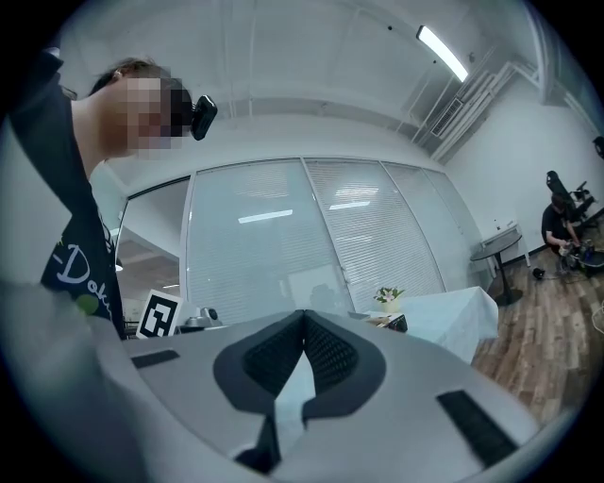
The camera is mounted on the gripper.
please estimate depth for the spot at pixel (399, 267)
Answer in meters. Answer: That's 1.109 meters.
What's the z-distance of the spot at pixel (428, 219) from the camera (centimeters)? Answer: Looks like 144.2 centimeters.
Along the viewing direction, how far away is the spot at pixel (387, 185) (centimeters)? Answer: The depth is 151.6 centimeters.
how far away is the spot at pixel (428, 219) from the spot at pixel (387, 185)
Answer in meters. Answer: They're about 0.691 meters apart.
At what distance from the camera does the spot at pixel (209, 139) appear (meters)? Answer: The camera is 1.345 meters from the spot at pixel (209, 139).
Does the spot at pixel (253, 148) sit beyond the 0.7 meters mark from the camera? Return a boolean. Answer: true
